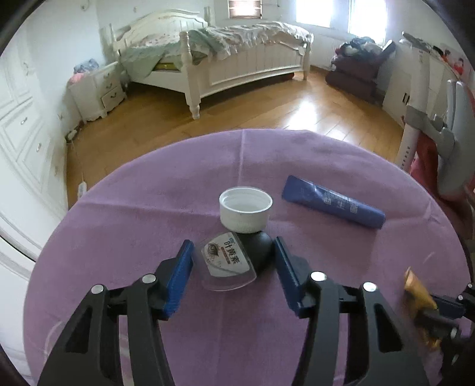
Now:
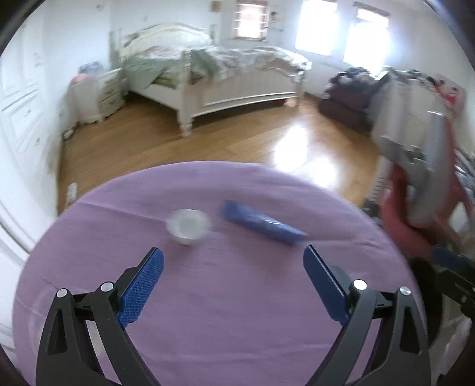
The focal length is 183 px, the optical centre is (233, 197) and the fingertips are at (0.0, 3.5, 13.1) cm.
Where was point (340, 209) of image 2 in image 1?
[406, 181]
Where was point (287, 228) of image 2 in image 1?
[367, 207]
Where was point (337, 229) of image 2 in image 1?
[408, 204]
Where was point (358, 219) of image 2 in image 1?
[423, 193]
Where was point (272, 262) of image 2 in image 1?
[357, 252]
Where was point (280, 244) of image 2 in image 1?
[362, 229]
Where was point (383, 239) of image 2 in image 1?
[442, 213]
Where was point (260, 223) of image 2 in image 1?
[335, 202]
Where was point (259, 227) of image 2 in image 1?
[335, 208]
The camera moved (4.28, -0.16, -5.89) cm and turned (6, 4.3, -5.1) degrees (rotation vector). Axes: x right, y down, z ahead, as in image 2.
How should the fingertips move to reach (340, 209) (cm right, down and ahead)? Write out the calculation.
Match in image 1: (406, 181)
Lens distortion: too large to triangulate
Depth by eye: about 21.4 cm
Right of the camera: about 14.3 cm
Down from the camera: about 1.5 cm
From the fingertips = (right, down, depth) - fingertips = (14.3, 1.5, 21.4) - (0.0, 3.5, 13.1) = (14.3, -2.0, 8.3) cm
Between the fingers? no
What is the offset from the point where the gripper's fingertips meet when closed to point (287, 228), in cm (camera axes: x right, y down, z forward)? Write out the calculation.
Match in image 1: (367, 207)
Lens distortion: too large to triangulate
Depth by eye: about 18.6 cm
Right of the camera: about 5.8 cm
Down from the camera: about 3.3 cm
From the fingertips = (right, down, depth) - fingertips = (5.8, 3.3, 18.6) - (0.0, 3.5, 13.1) = (5.8, -0.2, 5.5) cm
Between the fingers? no
